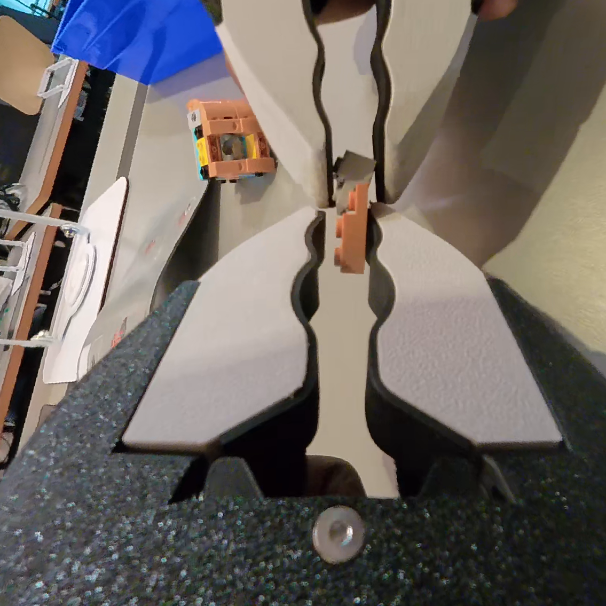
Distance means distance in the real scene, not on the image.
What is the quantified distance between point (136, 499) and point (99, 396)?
21 mm

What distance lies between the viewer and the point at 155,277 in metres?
0.28

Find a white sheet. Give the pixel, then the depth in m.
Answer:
[84,283], 0.505 m

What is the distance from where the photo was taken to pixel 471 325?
0.269 ft

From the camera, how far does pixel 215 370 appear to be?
0.08 metres

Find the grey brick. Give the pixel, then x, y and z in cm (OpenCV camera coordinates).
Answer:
[353, 167], at (1.4, -4.0, 11.8)

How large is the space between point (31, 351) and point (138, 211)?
1.62 meters

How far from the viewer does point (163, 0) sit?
0.29 m

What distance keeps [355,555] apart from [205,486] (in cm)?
2.2

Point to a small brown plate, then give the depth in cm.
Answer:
[353, 236], 11.3 cm

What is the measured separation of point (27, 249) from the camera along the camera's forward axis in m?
1.76

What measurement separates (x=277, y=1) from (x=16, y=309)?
1860 mm

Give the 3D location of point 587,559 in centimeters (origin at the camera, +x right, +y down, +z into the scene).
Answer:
(3.2, 2.8, 5.0)

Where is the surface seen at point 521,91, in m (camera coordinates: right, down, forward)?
(0.080, -0.078, 0.141)

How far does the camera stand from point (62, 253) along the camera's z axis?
1.73m

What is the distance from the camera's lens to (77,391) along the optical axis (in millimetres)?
78

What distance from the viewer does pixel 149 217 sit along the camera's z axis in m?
0.42
